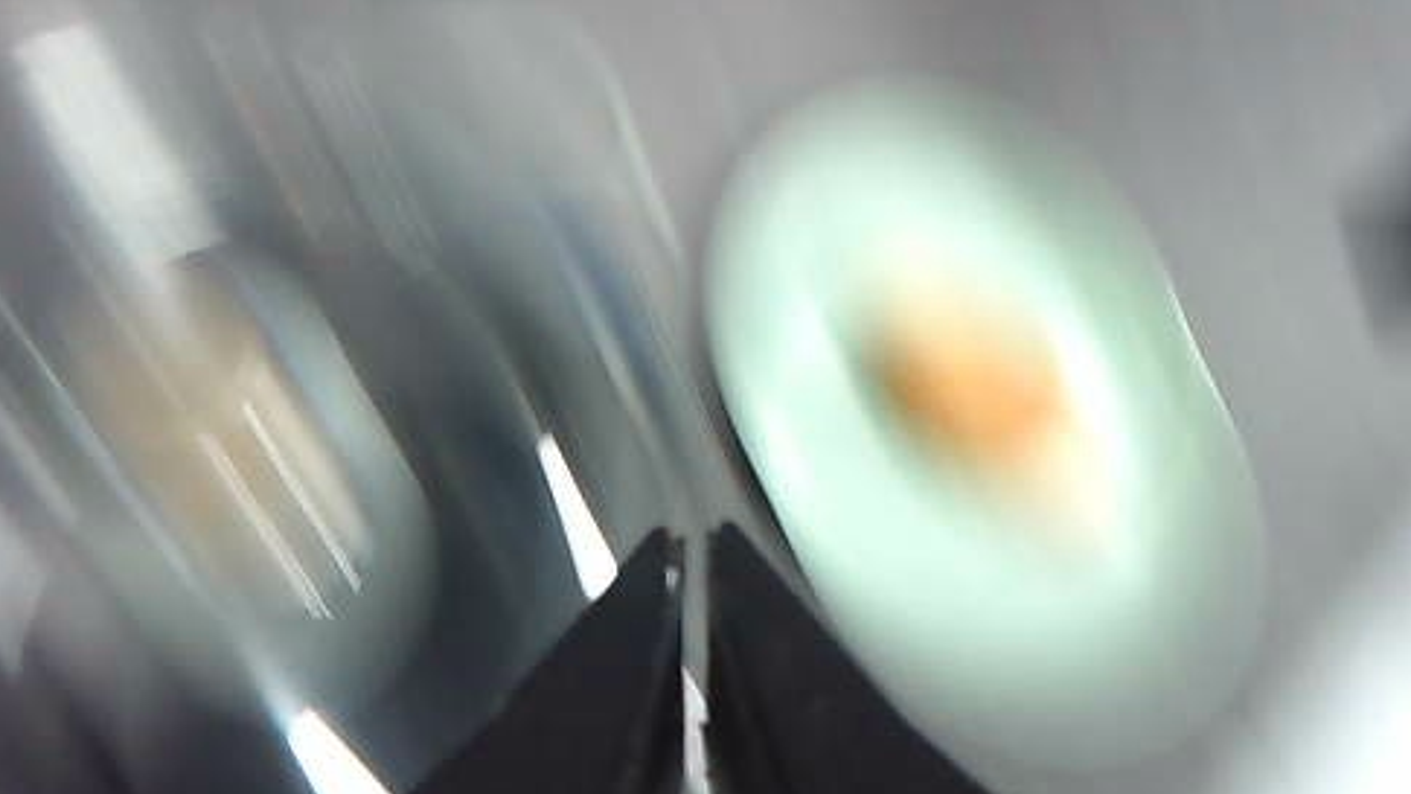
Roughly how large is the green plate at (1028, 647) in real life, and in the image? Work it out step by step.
Real size: about 30.0 cm
Opposite edges: (838, 95), (1130, 758)
Size in pixels = sqrt((1130 - 838)^2 + (758 - 95)^2) = 724 px
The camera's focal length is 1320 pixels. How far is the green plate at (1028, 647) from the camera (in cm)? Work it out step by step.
Depth = focal length * real size / size in pixels = 1320 * 30.0 / 724 = 54.7 cm
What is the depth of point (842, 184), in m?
0.586
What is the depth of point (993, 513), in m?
0.530
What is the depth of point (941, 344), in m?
0.560
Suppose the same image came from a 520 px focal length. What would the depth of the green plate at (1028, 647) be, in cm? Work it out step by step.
Depth = focal length * real size / size in pixels = 520 * 30.0 / 724 = 21.5 cm
